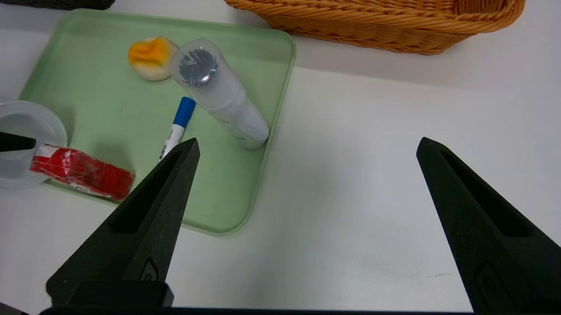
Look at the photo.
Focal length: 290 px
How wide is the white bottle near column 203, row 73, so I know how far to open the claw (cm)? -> That'd be about 3.6cm.
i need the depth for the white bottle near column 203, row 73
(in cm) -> Maybe 19.7cm.
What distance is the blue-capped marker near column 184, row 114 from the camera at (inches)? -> The camera is 13.9in from the blue-capped marker near column 184, row 114.
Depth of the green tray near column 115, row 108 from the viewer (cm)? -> About 38.8cm from the camera.
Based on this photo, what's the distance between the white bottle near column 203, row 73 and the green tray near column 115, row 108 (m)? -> I'd say 0.259m.
